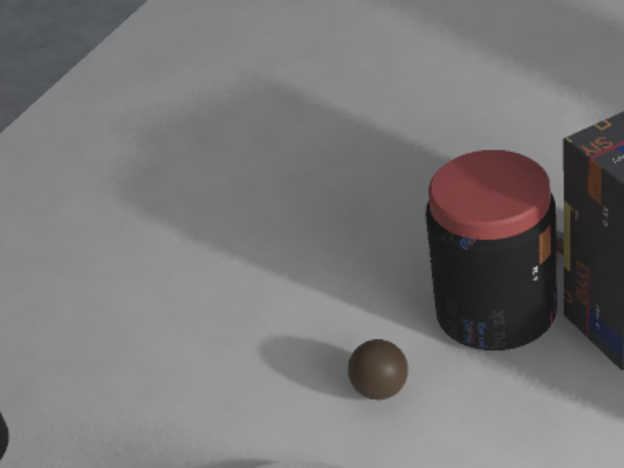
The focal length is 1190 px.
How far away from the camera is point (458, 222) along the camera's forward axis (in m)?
0.738

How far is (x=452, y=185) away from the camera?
2.503ft

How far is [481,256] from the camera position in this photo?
744 millimetres

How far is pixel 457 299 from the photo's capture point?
78.0 cm

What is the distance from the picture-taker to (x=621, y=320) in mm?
748

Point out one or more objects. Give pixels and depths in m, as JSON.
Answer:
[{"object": "jar", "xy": [492, 250], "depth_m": 0.740}, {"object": "ball", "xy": [377, 369], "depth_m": 0.761}]
